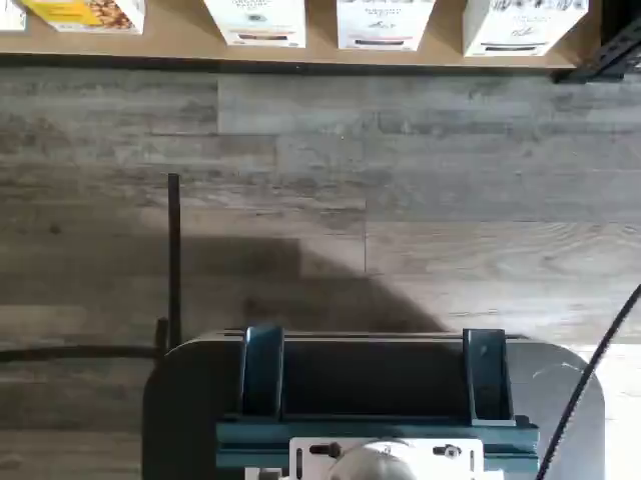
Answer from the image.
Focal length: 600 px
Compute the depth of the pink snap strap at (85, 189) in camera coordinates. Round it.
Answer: not in this picture
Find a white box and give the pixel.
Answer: (526, 25)
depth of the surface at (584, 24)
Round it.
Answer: approx. 0.91 m
